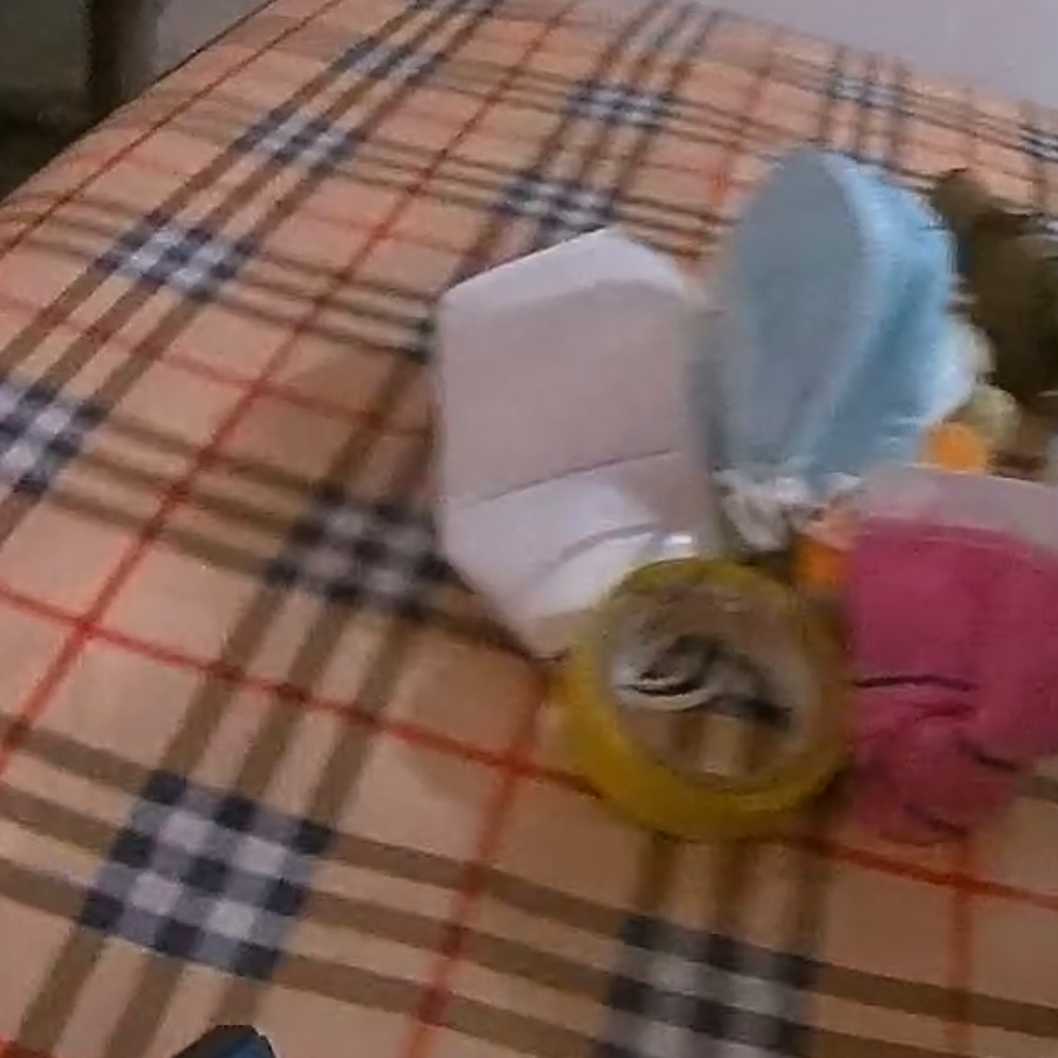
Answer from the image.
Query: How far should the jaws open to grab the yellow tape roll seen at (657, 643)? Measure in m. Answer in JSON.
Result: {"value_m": 0.062}
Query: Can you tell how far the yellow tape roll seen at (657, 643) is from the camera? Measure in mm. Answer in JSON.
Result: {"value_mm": 307}
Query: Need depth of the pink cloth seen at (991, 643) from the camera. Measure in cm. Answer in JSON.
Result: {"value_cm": 27.6}
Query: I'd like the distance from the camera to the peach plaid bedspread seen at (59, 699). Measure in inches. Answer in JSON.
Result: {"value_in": 10.4}
